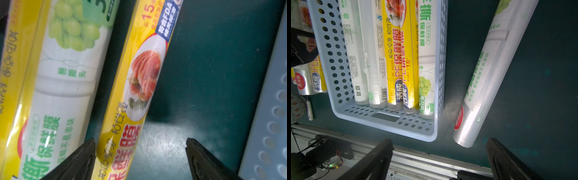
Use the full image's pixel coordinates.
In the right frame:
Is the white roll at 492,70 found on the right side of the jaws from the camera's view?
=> yes
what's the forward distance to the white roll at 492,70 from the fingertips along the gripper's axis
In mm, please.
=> 92 millimeters
